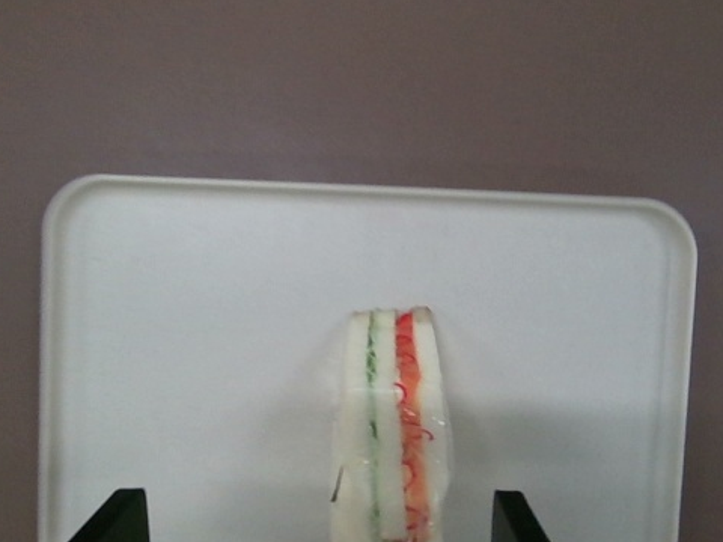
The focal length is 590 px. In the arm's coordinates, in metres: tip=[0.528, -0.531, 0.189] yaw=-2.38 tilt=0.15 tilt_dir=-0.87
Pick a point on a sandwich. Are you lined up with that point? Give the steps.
Sandwich: pixel (393, 440)
Where the gripper would land: (341, 409)
Error right in the image ~ 0.026 m
Error up in the image ~ -0.013 m
Image right, in the arm's axes = (cos(yaw), sin(yaw)) = (cos(-2.38), sin(-2.38)) = (-0.724, -0.690)
Image up, in the arm's axes = (-sin(yaw), cos(yaw)) = (0.690, -0.724)
Move = error right * image right + error up * image up = 0.026 * (-0.724, -0.690) + (-0.013) * (0.690, -0.724) = (-0.028, -0.009) m
New position = tip + move = (0.528, -0.531) + (-0.028, -0.009) = (0.500, -0.540) m
Length of the move = sqrt((-0.028)**2 + (-0.009)**2) = 0.029 m
Lined up (within 0.02 m)? 0.029 >= 0.02, so no
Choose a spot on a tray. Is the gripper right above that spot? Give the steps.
Tray: pixel (184, 319)
Where the gripper would land: (341, 409)
Error right in the image ~ -0.094 m
Error up in the image ~ 0.047 m
Image right, in the arm's axes = (cos(yaw), sin(yaw)) = (cos(-2.38), sin(-2.38)) = (-0.724, -0.690)
Image up, in the arm's axes = (-sin(yaw), cos(yaw)) = (0.690, -0.724)
Move = error right * image right + error up * image up = -0.094 * (-0.724, -0.690) + 0.047 * (0.690, -0.724) = (0.100, 0.031) m
New position = tip + move = (0.528, -0.531) + (0.100, 0.031) = (0.628, -0.500) m
Length of the move = sqrt(0.100**2 + 0.031**2) = 0.105 m
Lined up (within 0.02 m)? 0.105 >= 0.02, so no
